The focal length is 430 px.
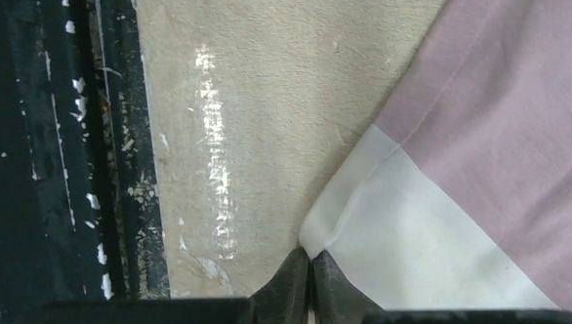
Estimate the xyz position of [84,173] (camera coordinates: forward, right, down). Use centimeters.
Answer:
(15.1, -6.9, 0.4)

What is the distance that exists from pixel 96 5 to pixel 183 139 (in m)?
0.05

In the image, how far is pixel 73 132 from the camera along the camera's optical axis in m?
0.15

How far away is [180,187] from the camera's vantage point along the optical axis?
0.15m

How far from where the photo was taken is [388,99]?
0.441 ft

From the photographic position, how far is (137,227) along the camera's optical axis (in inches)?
6.17

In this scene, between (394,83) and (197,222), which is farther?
(197,222)

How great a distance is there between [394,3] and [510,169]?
6.5 centimetres

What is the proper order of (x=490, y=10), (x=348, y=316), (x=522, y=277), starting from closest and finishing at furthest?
1. (x=348, y=316)
2. (x=490, y=10)
3. (x=522, y=277)

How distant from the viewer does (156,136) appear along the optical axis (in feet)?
0.48

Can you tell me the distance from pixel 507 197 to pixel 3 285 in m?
0.18

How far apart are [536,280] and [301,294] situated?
0.10m

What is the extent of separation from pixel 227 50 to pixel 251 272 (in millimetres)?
80

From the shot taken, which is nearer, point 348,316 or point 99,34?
point 348,316

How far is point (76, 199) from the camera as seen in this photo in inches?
6.06

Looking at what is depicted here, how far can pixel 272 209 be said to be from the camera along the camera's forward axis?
15.0 cm

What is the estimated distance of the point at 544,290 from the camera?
0.473 feet

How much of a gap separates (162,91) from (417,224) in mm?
97

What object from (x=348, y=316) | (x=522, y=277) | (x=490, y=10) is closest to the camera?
(x=348, y=316)

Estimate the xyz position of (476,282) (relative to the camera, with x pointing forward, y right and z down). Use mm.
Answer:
(146, 68, 43)

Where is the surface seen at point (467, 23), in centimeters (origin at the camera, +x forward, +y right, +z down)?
(12.5, 5.6, -4.2)

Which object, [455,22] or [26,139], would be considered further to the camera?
[26,139]

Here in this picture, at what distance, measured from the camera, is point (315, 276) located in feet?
0.37
